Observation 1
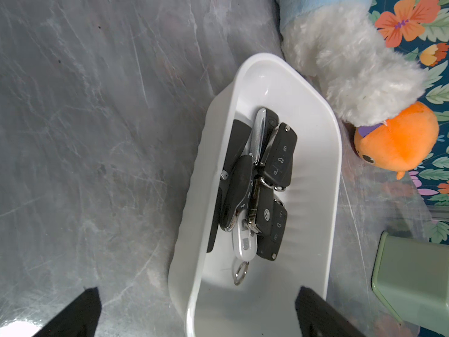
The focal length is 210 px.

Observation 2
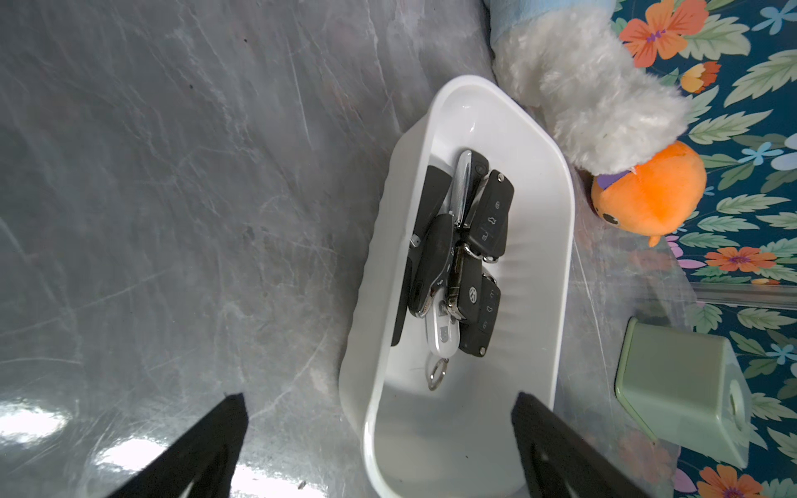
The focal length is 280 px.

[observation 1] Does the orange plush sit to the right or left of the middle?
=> right
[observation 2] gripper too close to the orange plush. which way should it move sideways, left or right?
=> left
